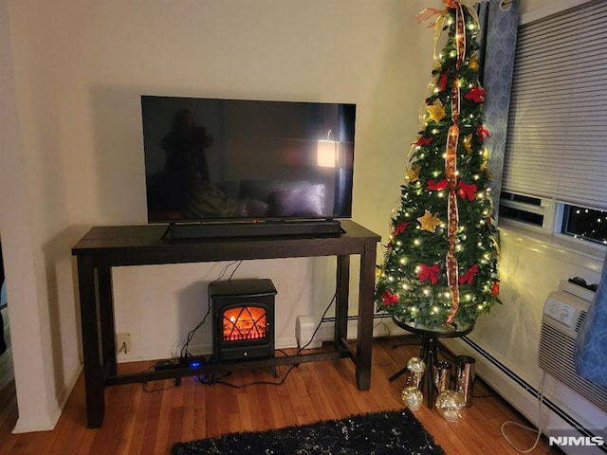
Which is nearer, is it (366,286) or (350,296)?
(366,286)

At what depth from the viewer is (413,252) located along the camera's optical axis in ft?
7.39

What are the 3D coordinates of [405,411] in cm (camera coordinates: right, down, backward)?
(53, 96, -227)

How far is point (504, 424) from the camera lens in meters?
2.21

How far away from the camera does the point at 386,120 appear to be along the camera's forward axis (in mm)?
2826

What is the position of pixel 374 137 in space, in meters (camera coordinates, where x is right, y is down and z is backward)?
(0.46, -0.58, -2.82)

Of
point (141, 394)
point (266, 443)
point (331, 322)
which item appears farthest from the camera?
point (331, 322)

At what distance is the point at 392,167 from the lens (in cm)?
289

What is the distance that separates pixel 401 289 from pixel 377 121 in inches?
44.6

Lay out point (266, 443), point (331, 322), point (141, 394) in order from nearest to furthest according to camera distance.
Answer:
point (266, 443) → point (141, 394) → point (331, 322)

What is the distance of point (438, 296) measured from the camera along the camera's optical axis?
2244 millimetres

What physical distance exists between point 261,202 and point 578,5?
1726mm

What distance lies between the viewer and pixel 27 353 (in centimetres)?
201

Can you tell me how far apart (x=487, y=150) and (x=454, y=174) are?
35cm

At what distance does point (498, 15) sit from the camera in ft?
7.36

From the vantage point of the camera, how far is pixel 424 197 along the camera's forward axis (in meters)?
2.23

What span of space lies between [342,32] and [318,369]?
207 centimetres

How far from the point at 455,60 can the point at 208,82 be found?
135 cm

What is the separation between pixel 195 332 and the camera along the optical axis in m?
2.76

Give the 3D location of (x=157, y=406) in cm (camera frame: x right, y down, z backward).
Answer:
(-77, 94, -229)

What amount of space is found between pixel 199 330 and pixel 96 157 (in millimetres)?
1209

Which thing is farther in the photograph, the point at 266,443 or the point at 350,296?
the point at 350,296

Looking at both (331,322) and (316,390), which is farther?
(331,322)
